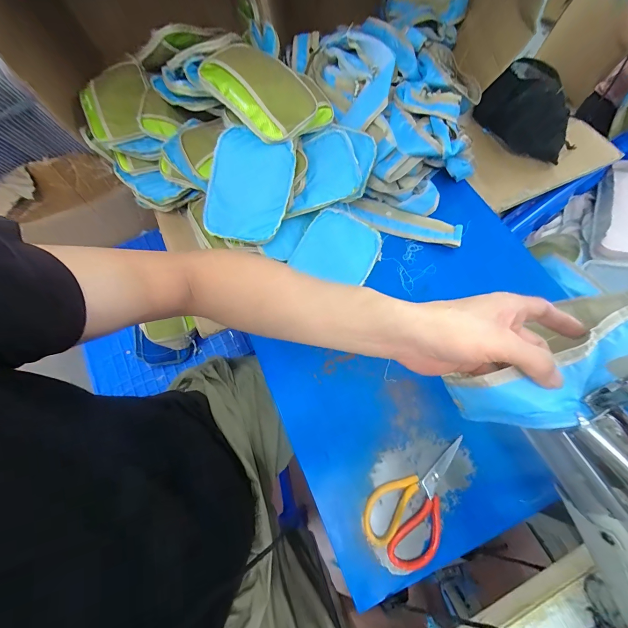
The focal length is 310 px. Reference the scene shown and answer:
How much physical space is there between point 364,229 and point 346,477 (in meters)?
0.43

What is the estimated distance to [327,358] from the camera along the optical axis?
554 mm

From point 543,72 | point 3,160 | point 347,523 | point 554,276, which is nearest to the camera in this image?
point 347,523

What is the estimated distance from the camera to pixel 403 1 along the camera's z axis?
0.82 m

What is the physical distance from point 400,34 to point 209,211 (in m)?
0.60

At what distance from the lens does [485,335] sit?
0.22 m

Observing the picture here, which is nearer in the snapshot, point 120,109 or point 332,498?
point 332,498

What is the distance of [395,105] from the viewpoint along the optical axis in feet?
2.01

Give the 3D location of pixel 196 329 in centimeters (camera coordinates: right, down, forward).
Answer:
(-33.0, 4.4, 85.9)

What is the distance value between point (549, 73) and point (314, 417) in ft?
2.93

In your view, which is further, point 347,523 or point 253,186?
point 253,186

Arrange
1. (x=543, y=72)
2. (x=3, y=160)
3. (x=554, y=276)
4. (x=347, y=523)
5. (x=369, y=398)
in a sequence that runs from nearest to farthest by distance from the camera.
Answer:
(x=347, y=523), (x=369, y=398), (x=554, y=276), (x=543, y=72), (x=3, y=160)

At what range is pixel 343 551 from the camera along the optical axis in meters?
0.43

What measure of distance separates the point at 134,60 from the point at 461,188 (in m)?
0.79

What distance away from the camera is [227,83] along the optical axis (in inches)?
20.32

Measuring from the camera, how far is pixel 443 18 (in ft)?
2.59

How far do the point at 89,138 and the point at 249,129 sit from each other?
1.248 feet

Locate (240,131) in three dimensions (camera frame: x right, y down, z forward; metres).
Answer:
(-0.131, -0.324, 0.545)

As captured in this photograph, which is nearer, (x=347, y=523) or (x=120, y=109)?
(x=347, y=523)

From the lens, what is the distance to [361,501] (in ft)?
1.49

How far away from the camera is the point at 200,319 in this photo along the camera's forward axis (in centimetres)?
84.5

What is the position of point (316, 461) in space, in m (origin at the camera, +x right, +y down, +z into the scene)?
(0.004, 0.244, 0.505)

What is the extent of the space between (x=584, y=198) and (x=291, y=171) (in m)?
0.81
